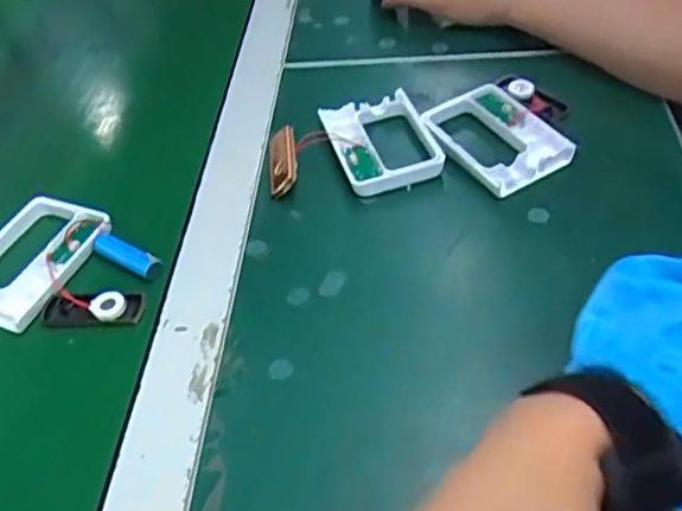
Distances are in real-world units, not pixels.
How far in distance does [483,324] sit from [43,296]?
27.2 cm

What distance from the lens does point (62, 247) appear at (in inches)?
18.29

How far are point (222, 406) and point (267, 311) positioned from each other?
0.216ft

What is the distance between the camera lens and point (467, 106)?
1.698 feet

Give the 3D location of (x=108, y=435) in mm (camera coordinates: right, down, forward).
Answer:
(-134, 104, 408)

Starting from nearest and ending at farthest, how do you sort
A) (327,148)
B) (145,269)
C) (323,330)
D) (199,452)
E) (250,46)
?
(199,452), (323,330), (145,269), (327,148), (250,46)

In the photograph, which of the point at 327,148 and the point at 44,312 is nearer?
the point at 44,312

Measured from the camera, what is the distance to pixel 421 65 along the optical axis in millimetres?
588

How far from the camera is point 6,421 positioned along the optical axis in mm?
405

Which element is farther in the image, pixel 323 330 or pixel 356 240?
pixel 356 240

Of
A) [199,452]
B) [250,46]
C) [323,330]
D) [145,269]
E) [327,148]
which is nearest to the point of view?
[199,452]

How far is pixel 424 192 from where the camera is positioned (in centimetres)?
47.8

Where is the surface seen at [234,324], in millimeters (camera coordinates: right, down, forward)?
(-63, 41, 413)

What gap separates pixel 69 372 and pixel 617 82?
1.465 feet

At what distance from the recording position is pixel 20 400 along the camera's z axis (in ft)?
1.34

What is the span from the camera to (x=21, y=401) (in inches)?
16.07

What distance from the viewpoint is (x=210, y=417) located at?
372 millimetres

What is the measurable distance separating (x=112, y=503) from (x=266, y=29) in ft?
1.49

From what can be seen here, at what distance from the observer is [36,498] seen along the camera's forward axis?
39.8 centimetres

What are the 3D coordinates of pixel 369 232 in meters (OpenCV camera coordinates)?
(0.019, -0.015, 0.455)

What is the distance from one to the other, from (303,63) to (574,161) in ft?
0.83

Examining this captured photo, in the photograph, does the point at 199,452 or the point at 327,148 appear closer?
the point at 199,452

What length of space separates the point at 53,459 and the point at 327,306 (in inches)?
6.99
